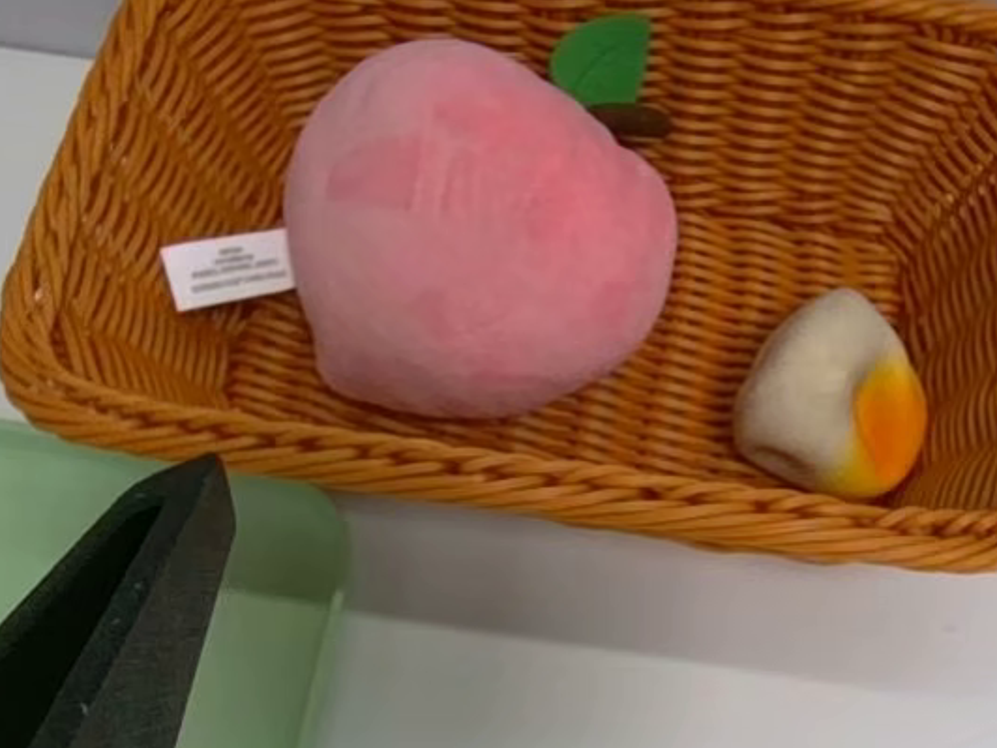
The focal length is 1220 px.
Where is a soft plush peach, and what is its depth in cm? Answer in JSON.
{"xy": [478, 220], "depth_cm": 33.7}
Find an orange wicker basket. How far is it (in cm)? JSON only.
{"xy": [870, 164], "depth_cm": 42.3}
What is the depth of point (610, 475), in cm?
31.6
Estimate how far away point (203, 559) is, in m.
0.111
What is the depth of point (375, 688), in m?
0.386
